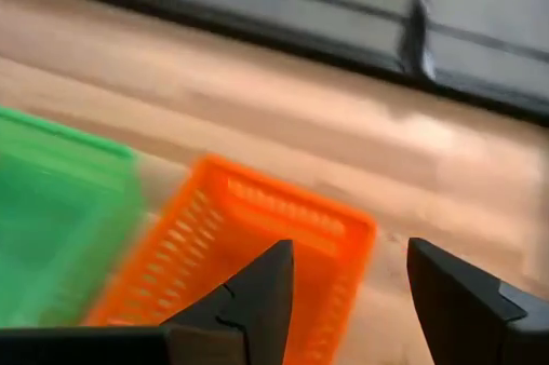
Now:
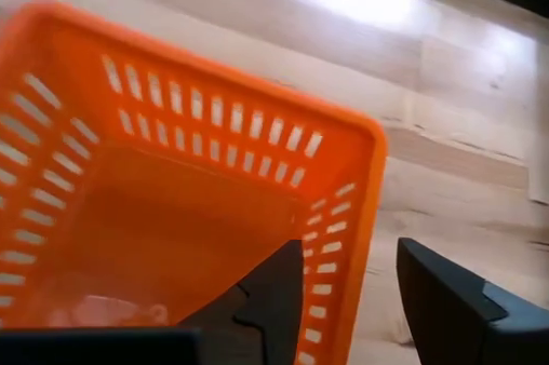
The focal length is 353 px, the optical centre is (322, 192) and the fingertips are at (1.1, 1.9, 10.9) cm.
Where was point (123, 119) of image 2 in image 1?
[237, 206]
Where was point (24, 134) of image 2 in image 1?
[191, 219]
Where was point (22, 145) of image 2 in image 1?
[189, 224]
